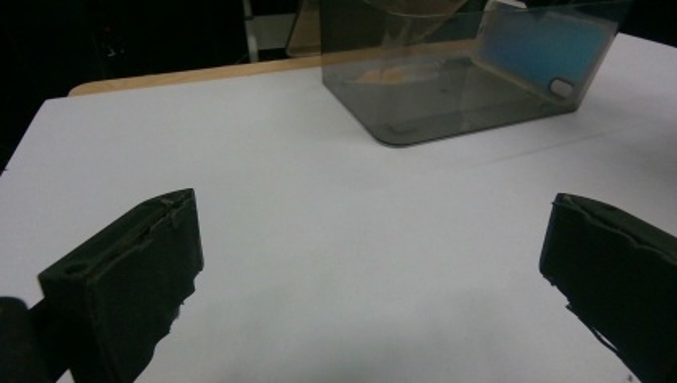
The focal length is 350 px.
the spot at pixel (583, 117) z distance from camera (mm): 332
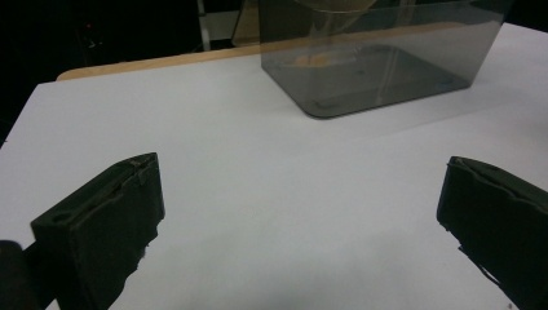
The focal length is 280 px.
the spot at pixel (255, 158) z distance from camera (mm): 234
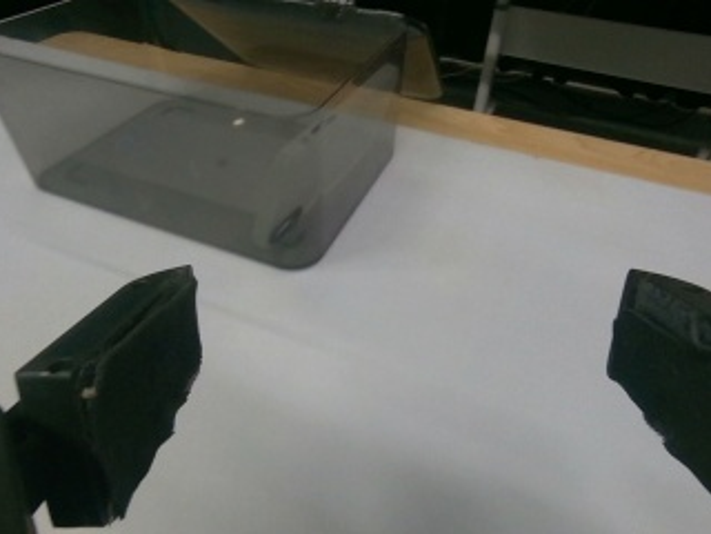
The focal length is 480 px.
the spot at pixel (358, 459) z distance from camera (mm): 205
